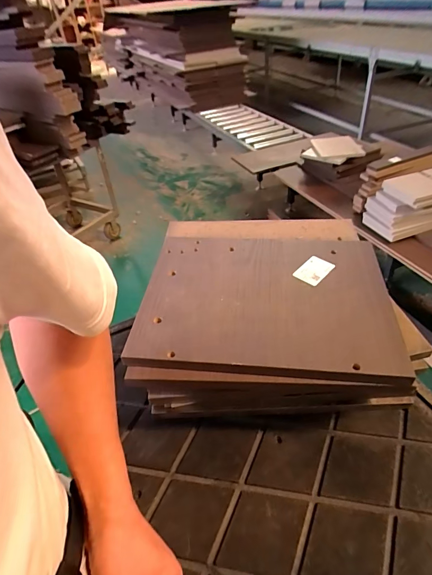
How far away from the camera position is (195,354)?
0.434m

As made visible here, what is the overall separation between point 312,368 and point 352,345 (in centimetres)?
5.9

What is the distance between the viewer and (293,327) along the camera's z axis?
448 mm

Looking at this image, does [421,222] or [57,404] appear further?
[421,222]

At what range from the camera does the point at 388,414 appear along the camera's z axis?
511 millimetres

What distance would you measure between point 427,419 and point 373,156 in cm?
213.1

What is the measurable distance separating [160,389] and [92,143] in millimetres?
1847

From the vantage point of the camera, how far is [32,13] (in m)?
1.412

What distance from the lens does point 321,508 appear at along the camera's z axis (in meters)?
0.432

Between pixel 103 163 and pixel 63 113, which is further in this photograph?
pixel 103 163

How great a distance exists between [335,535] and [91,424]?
314 mm

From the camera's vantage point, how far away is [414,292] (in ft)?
6.466

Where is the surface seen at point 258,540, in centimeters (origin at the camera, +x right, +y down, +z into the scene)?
(5.0, 29.7, 41.0)

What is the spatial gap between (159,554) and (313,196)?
2290mm

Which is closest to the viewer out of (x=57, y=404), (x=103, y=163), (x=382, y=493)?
(x=57, y=404)

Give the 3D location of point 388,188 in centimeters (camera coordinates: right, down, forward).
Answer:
(88.0, -50.4, 179.0)

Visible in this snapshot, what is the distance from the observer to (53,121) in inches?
63.84

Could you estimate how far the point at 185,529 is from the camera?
1.386 ft

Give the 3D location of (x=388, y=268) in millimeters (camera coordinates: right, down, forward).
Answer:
(950, -104, 1933)

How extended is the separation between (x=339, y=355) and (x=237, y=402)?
0.523ft

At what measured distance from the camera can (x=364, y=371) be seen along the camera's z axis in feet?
1.332

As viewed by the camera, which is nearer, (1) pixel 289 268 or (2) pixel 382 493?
(2) pixel 382 493

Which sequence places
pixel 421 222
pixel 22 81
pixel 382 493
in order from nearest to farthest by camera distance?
pixel 382 493, pixel 22 81, pixel 421 222
